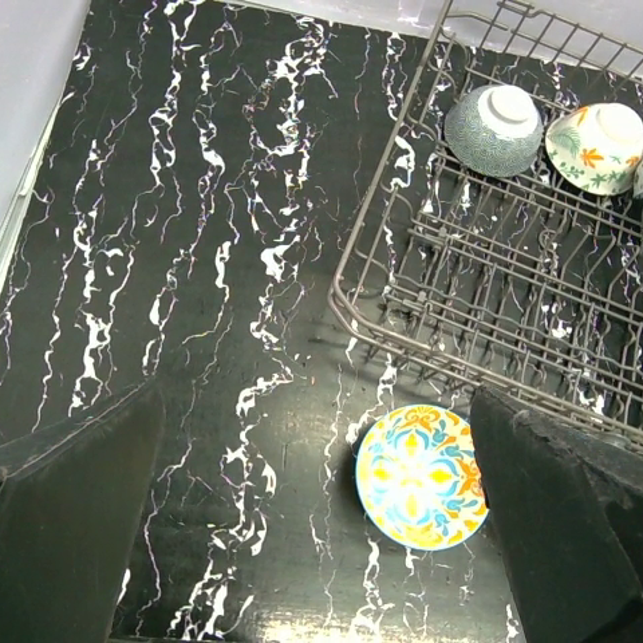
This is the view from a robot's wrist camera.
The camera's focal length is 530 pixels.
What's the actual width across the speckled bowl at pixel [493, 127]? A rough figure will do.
~101 mm.
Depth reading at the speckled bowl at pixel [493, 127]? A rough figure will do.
~570 mm.
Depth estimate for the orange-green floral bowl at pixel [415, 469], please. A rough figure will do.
~489 mm.
